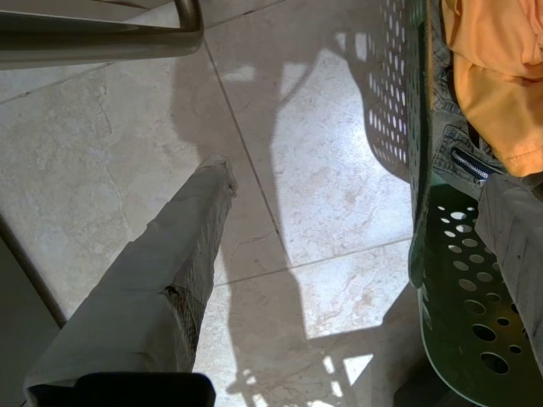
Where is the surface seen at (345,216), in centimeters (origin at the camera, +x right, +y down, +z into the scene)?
(10.7, 1.9, 57.5)

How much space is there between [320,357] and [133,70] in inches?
20.15

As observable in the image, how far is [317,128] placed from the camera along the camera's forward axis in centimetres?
53.2

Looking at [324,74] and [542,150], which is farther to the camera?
[324,74]

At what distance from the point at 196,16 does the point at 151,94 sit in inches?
5.61

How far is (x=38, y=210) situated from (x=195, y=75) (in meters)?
0.313

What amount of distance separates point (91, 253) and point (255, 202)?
26.8 cm

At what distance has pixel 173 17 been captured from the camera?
1.617 ft

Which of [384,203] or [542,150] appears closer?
[542,150]

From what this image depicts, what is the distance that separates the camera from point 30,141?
58.4cm

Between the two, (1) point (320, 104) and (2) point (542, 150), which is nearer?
(2) point (542, 150)

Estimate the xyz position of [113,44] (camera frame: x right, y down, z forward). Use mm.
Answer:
(-105, -107, 284)

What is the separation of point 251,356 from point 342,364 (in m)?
0.153

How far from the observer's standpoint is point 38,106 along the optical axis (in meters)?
0.563

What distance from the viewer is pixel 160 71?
1.728ft

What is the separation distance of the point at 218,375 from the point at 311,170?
404 millimetres

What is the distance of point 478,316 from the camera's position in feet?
1.009

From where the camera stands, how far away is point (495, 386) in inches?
9.91

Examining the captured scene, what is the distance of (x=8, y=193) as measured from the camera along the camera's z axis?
2.036 ft

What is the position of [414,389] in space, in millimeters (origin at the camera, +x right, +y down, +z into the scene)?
(213, 277, 576)

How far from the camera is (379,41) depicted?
18.82 inches
